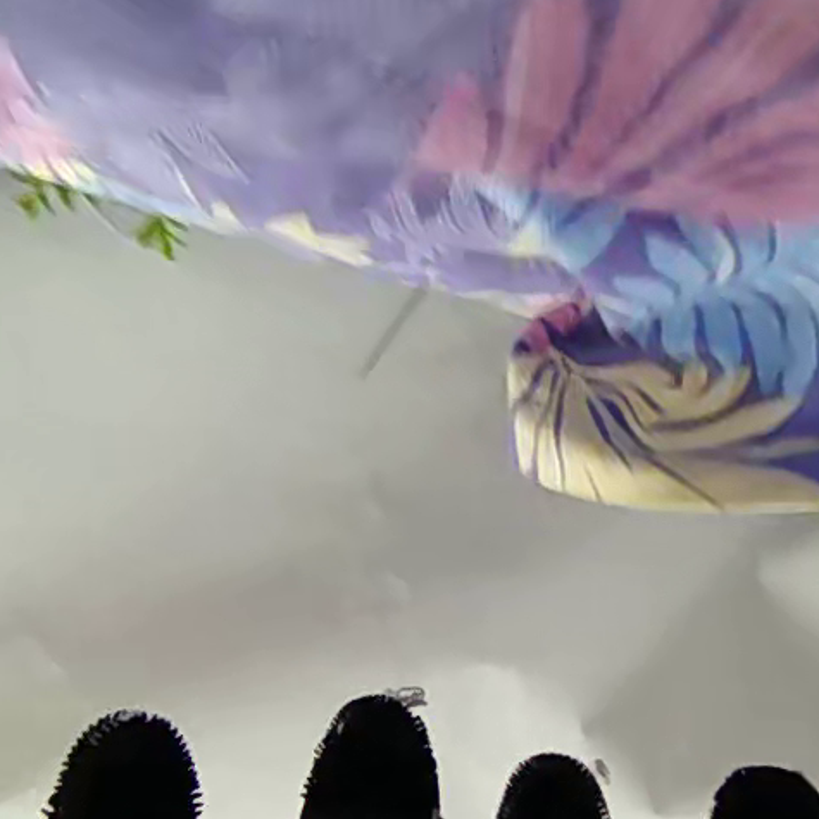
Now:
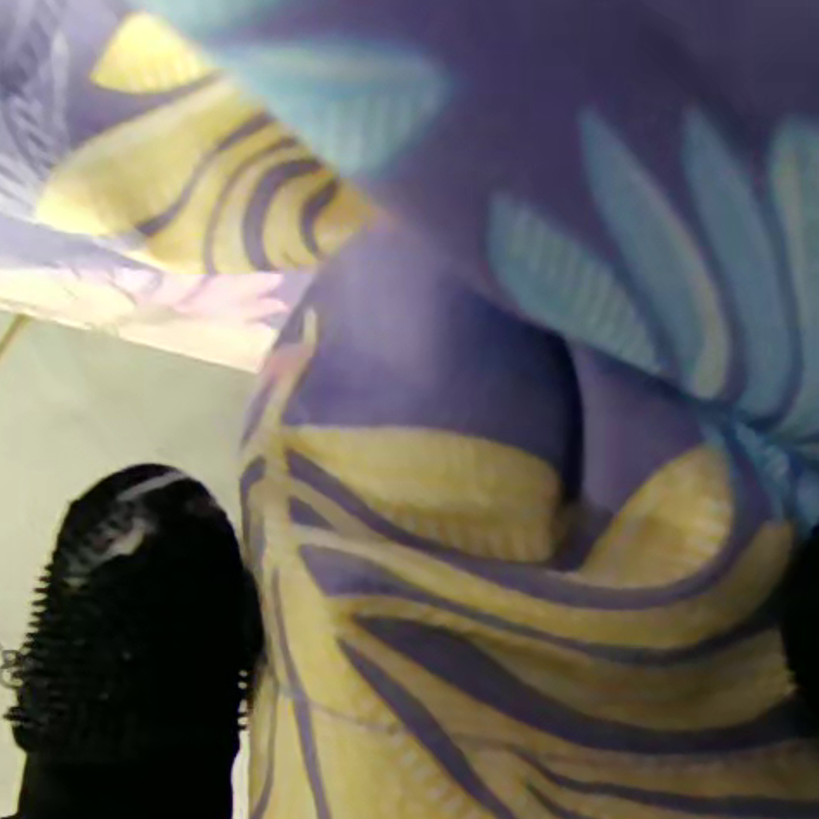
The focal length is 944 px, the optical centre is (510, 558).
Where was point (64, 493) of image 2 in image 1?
[449, 407]
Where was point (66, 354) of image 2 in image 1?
[457, 305]
